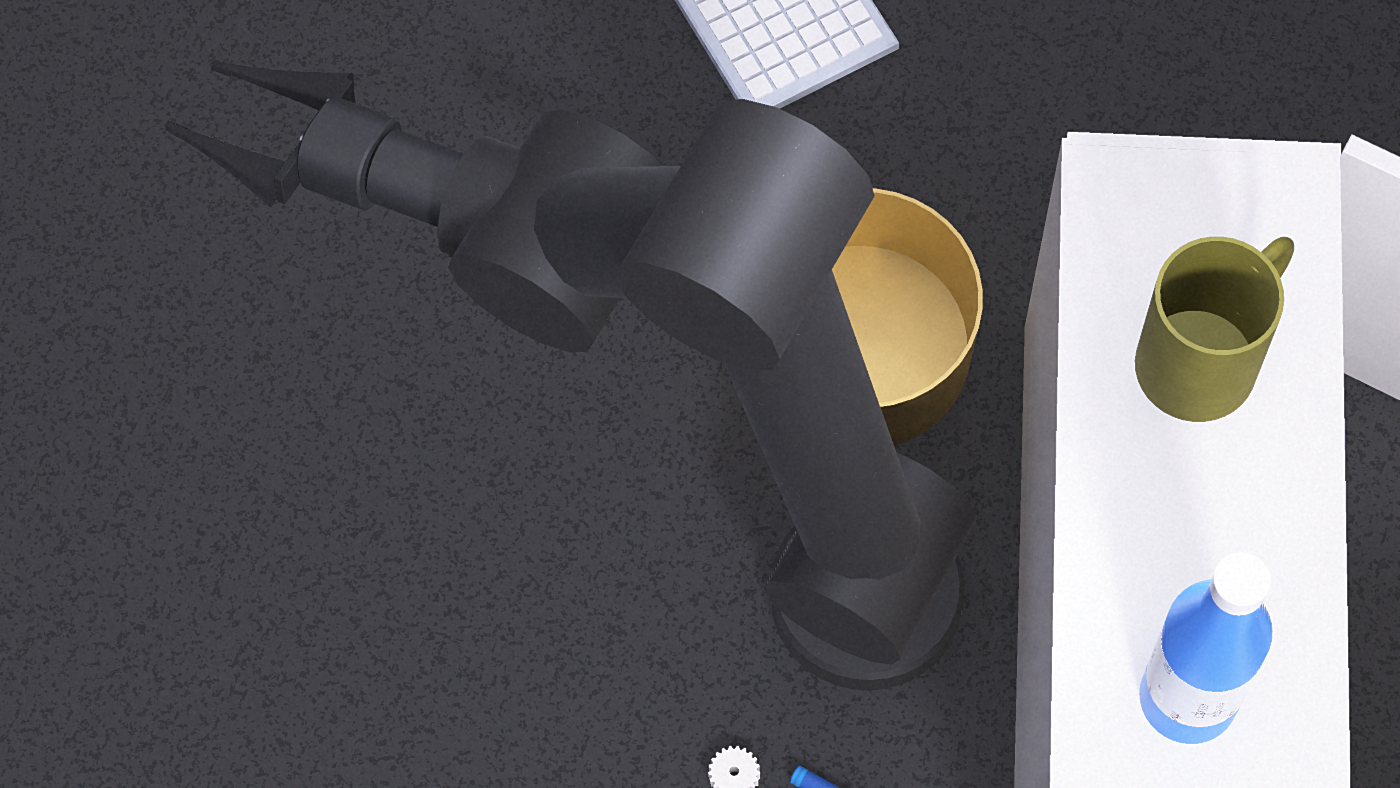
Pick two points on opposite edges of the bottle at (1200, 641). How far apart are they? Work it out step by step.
True size: about 5.9 cm
Edges: (1163, 623), (1258, 670)
Apparent size = sqrt((1258 - 1163)^2 + (670 - 623)^2) = 106 px
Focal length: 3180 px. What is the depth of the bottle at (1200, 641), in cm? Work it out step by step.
Distance from the camera = focal length * true size / apparent size = 3180 * 5.9 / 106 = 177.0 cm
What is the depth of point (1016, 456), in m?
2.321
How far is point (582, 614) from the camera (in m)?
2.285
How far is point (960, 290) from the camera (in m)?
2.337
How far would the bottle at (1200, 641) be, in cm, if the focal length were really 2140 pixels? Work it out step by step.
Distance from the camera = focal length * true size / apparent size = 2140 * 5.9 / 106 = 119.1 cm
